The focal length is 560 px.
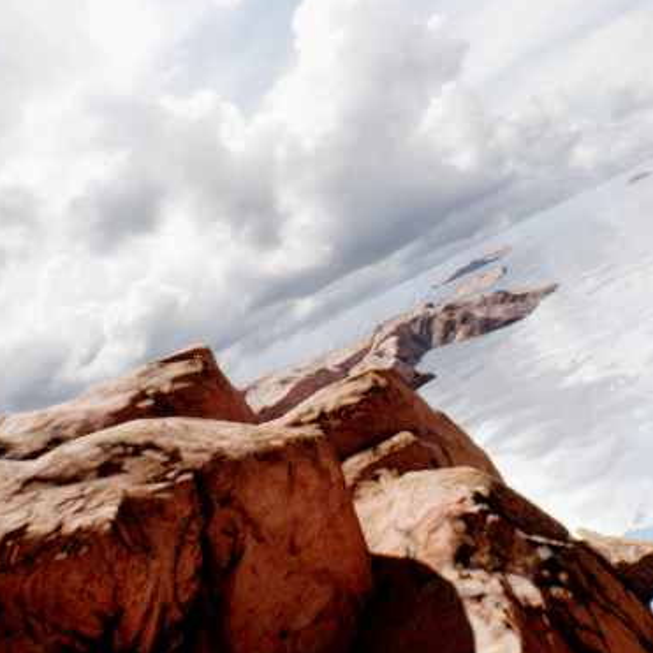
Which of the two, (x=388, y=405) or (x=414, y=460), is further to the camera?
(x=388, y=405)

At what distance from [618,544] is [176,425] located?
116 feet

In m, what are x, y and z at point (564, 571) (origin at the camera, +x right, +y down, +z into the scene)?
(9.71, 9.89, 26.22)

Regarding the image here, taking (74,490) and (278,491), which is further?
(278,491)

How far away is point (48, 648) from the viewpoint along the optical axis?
1776cm

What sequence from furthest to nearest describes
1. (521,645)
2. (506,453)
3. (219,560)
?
1. (506,453)
2. (219,560)
3. (521,645)

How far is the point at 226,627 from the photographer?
22773 mm

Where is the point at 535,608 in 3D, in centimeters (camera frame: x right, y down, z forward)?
(781, 1046, 2417)

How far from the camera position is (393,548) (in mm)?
29467

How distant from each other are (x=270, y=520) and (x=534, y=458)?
167 feet

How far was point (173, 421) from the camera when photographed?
95.7ft

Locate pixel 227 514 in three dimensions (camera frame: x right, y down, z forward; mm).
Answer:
(-4113, 7412, 24012)

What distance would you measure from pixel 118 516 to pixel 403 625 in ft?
41.4

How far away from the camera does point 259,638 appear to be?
23391mm

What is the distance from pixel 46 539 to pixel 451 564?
16439 millimetres

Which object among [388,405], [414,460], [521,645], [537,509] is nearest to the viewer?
[521,645]

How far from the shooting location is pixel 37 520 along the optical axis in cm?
1998

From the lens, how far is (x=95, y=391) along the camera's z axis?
3354cm

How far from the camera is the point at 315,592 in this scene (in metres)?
25.3

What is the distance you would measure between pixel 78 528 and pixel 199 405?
1328 cm

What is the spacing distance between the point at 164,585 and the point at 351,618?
9.40 meters

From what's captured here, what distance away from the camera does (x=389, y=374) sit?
54006 millimetres

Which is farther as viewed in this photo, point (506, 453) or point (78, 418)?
point (506, 453)
